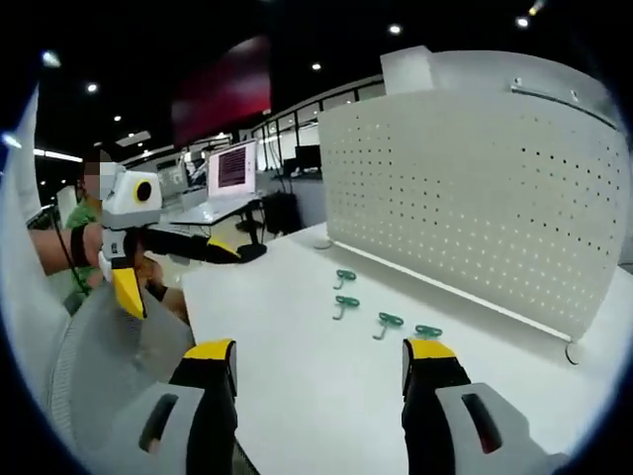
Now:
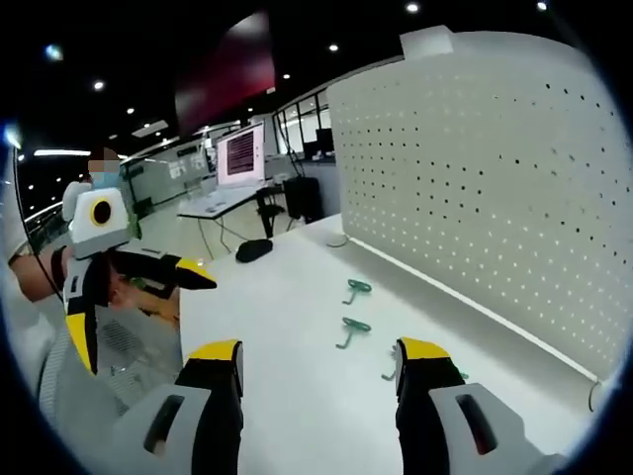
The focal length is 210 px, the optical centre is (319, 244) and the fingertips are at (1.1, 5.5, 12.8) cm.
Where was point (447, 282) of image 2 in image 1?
[430, 275]
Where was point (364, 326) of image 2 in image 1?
[354, 301]
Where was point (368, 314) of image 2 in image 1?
[356, 295]
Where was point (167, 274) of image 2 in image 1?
[195, 251]
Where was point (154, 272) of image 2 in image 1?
[183, 249]
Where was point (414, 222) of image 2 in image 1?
[398, 225]
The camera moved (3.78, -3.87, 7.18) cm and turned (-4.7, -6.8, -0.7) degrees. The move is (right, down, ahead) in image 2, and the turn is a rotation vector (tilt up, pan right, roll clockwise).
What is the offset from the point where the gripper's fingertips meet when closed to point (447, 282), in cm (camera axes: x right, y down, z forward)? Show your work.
Match in image 1: (430, 275)
Lens distortion: too large to triangulate
Depth: about 30.1 cm
Right of the camera: about 21.4 cm
Down from the camera: about 6.3 cm
From the fingertips = (right, down, depth) - fingertips = (21.4, 6.3, 30.1) - (1.1, 5.5, 12.8) = (20.3, 0.8, 17.3) cm
Would the fingertips close on that exact spot? no
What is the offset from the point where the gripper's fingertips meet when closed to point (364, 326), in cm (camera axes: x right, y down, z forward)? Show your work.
Match in image 1: (354, 301)
Lens distortion: small
Without the rotation = (354, 301) rotated by (4.7, 6.8, 0.7) degrees = (379, 285)
Shift in y = 285 - 326 = -41 px
Pixels from centre = 285 - 244 = 41 px
Depth = (focal length * move down - pixels from centre * move ahead) / shift = (210 * (-3.87) - 41 * 7.18) / (-41) = (-812.7 - 294.38) / (-41) = -1107.08 / (-41) = 27.0 cm
Right of the camera: about 6.2 cm
Down from the camera: about 11.3 cm
From the fingertips = (right, down, depth) - fingertips = (6.2, 11.3, 27.0) - (1.1, 5.5, 12.8) = (5.1, 5.8, 14.2) cm
Would the fingertips close on that exact spot? no
